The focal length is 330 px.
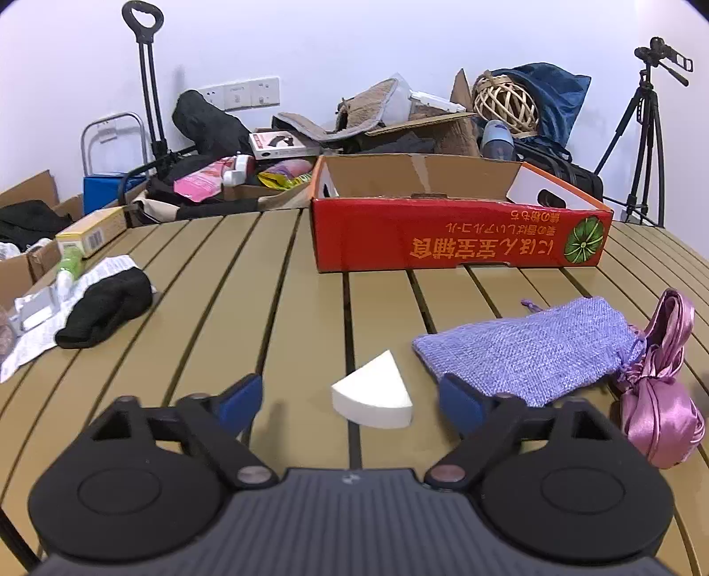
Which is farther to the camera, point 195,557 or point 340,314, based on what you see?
point 340,314

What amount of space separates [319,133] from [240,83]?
0.504m

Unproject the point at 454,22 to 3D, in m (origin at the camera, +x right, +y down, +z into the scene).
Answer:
(0.316, -0.854, 0.726)

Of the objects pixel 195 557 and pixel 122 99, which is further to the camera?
pixel 122 99

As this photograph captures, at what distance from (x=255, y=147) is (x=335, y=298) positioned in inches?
18.53

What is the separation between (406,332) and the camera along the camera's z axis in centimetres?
23.8

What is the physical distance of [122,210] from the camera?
0.450 metres

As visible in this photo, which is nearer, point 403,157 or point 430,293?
point 430,293

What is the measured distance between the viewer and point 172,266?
1.110 ft

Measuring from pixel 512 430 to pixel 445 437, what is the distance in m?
0.098

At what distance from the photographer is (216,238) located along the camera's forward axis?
1.311 ft

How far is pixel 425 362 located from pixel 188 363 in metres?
0.163

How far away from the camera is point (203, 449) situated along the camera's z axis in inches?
2.67

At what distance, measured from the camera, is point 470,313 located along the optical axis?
254 mm

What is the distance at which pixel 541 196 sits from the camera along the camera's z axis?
0.413 m

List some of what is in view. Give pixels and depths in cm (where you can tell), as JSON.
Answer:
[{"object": "purple woven pouch", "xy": [532, 350], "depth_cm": 15.8}, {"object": "yellow carton", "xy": [93, 231], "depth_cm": 38.3}, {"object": "open red cardboard box", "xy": [443, 239], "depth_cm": 29.3}, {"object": "pink satin bag", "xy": [660, 399]}, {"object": "white wedge-shaped sponge", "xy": [372, 403], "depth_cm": 16.4}, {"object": "green tube", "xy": [71, 266], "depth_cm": 31.6}]

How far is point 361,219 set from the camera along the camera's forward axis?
27.8cm

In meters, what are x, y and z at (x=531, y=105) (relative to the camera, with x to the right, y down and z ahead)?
(0.503, -0.539, 0.718)
